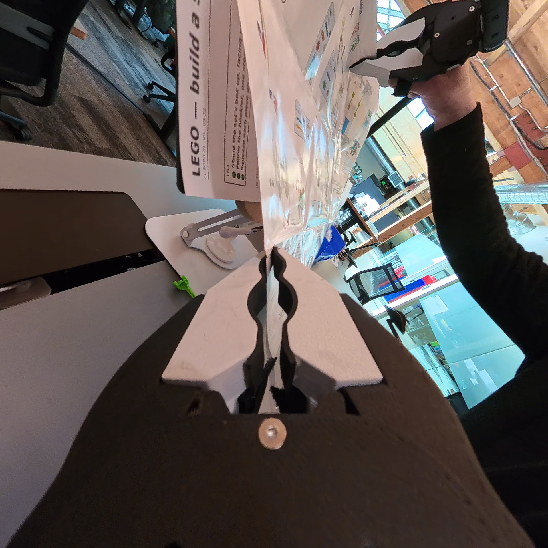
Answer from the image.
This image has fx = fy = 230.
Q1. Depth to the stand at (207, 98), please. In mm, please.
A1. 134 mm

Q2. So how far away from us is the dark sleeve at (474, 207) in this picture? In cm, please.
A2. 42.3 cm

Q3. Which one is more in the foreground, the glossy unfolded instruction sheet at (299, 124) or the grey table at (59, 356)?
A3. The glossy unfolded instruction sheet

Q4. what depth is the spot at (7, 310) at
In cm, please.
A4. 18.0 cm

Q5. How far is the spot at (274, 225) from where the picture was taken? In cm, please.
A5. 13.4 cm

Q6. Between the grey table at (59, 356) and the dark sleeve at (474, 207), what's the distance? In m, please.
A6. 0.623 m

